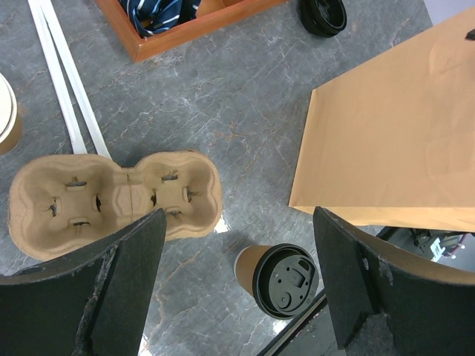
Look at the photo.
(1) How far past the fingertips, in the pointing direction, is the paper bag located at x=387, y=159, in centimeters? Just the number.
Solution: 13.9
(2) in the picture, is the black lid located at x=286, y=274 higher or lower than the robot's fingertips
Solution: lower
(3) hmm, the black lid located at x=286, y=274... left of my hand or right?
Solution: right
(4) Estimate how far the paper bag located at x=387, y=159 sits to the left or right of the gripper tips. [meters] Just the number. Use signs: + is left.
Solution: -0.162
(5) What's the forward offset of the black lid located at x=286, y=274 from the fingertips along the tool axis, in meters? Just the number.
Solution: 0.048
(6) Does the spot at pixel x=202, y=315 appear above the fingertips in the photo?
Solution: no
